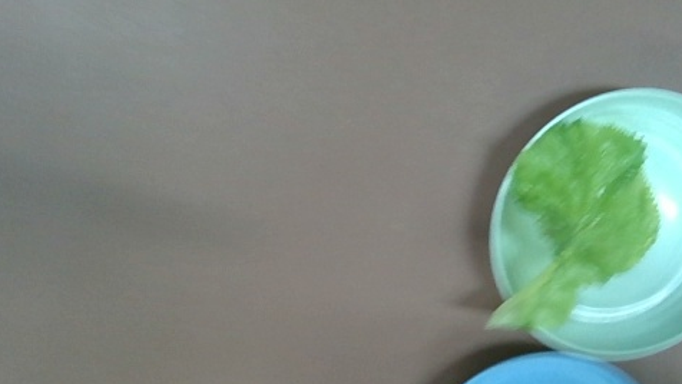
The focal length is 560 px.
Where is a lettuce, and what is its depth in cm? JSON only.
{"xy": [579, 181], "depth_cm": 39.6}
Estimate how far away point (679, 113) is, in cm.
38.5
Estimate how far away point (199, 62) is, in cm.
38.5
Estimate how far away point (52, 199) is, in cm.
40.3
